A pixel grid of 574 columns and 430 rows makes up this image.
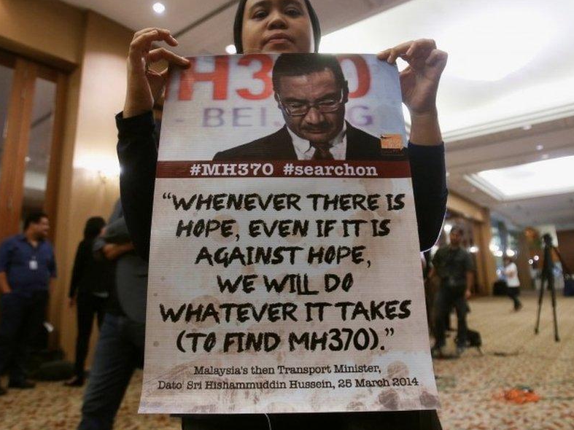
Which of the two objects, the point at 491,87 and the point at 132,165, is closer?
the point at 132,165

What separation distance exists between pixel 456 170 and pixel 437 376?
7741 millimetres

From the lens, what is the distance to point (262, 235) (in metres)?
0.55

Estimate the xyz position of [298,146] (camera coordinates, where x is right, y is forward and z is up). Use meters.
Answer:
(0.02, 0.58, 0.10)

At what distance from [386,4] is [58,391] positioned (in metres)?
4.61

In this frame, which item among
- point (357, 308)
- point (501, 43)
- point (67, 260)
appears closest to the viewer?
point (357, 308)

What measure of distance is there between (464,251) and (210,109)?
418cm

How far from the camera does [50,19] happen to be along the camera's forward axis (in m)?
3.97

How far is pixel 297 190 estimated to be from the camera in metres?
0.57

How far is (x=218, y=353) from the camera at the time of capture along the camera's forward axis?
20.0 inches

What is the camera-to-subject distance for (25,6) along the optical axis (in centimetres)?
378

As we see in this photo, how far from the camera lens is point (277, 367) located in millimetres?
504

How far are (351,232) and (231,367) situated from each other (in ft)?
0.82

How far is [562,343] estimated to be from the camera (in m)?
4.48

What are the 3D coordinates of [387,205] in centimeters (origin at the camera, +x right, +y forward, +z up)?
(15, 57, 1)

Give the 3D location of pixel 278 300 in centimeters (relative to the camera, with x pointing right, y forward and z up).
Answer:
(-1, 53, -12)

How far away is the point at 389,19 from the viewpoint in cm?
471

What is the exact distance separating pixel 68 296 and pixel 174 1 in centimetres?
318

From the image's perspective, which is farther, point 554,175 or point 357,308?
point 554,175

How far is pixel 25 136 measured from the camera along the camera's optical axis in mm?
3907

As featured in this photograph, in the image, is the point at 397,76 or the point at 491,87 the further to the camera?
the point at 491,87

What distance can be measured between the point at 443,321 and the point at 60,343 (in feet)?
12.7

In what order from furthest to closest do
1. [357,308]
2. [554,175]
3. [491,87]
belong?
[554,175]
[491,87]
[357,308]
